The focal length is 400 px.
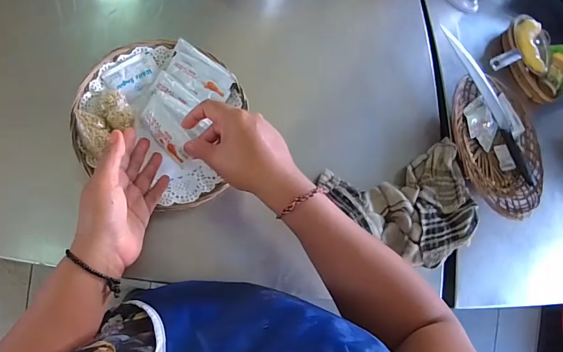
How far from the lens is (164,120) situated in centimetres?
42.7

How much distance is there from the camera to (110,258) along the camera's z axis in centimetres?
31.3

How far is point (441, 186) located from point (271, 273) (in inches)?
11.44

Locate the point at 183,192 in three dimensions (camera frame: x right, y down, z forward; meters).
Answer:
(-0.110, 0.019, 0.442)

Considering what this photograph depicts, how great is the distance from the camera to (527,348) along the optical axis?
1.66m

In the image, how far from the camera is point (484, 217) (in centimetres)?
61.3

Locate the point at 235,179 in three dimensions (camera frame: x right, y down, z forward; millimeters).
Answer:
(-44, 3, 382)

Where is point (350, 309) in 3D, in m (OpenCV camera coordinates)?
(0.071, 0.128, 0.373)

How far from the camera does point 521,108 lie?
0.68 metres

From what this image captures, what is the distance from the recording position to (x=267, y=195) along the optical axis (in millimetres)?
374

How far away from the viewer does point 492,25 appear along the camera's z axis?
0.82m

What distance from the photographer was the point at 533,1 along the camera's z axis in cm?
102.4

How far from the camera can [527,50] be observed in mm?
755
